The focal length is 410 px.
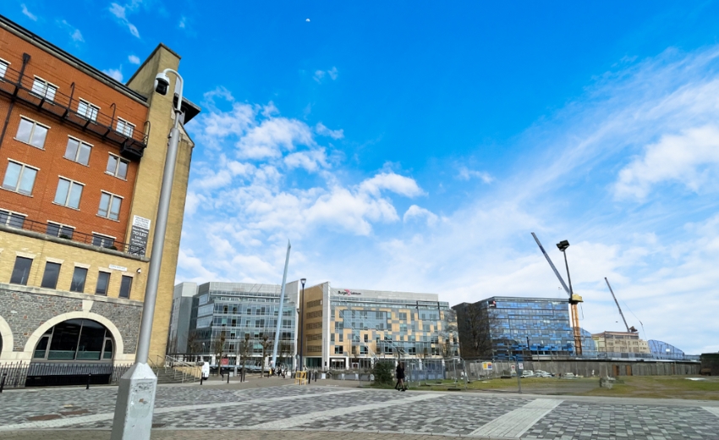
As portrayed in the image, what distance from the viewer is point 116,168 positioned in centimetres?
3512

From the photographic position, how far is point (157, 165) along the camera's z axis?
125 feet

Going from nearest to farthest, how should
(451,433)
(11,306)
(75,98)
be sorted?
(451,433) < (11,306) < (75,98)

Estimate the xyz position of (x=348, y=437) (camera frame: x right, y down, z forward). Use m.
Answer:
(-0.25, 5.21, 9.74)

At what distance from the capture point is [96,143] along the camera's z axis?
3391cm

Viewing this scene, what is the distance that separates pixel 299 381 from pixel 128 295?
1509cm

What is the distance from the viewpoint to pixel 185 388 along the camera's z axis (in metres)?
26.1

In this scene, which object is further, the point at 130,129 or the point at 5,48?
the point at 130,129

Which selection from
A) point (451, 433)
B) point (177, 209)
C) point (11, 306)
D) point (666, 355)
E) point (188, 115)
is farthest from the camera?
point (666, 355)

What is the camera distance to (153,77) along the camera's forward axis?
39.8 meters

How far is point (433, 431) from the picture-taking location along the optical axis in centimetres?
1036

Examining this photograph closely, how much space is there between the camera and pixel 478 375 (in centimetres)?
3744

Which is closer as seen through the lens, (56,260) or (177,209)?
(56,260)

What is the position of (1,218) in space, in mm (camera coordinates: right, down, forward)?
(-24453, -87, 27703)

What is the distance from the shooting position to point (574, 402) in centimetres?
1773

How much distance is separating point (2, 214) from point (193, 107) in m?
24.1

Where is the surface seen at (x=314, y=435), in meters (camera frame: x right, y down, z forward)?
(-1.11, 5.26, 9.92)

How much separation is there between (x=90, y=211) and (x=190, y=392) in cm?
1837

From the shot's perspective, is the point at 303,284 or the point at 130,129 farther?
the point at 303,284

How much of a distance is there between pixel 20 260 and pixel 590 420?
106ft

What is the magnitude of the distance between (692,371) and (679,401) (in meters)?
58.4

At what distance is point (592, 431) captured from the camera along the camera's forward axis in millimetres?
10148

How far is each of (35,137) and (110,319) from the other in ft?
48.1
